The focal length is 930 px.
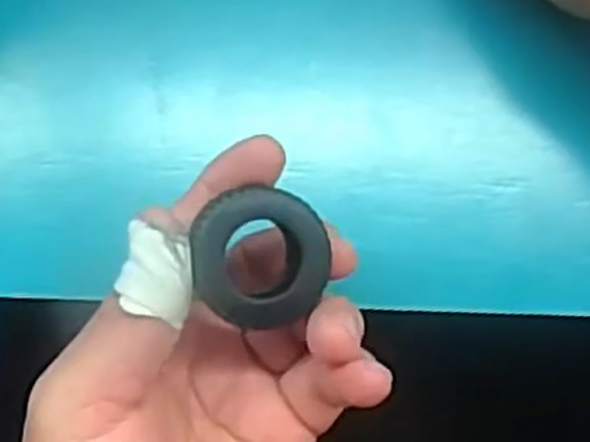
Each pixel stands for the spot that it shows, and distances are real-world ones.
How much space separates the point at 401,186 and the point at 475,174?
2.5cm

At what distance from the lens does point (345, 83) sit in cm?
32.9

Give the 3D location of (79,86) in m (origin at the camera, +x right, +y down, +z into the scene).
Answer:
(-0.077, -0.048, 0.326)

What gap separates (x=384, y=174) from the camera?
0.320 meters

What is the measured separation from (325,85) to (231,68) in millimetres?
34

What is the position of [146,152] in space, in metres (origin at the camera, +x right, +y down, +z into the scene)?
(-0.051, -0.024, 0.317)

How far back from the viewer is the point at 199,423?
0.268m

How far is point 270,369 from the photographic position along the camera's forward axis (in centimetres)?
27.2

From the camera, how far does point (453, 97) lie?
0.324m

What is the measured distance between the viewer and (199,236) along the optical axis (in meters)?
0.242

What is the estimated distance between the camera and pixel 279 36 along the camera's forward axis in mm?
333

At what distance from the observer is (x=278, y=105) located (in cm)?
32.7

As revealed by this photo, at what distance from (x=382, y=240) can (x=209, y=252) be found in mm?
91

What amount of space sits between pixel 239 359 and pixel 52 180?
0.097 metres

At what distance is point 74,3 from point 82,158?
0.194 feet

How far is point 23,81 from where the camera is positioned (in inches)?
12.90

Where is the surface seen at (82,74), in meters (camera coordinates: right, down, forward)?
(-0.076, -0.053, 0.327)

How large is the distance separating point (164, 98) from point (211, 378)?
0.345 ft
